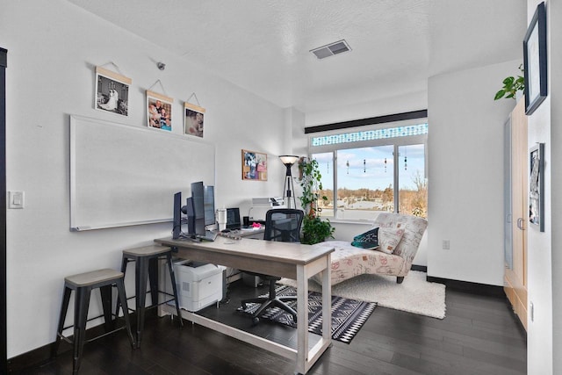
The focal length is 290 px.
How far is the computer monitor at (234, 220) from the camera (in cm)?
378.5
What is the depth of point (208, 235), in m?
2.711
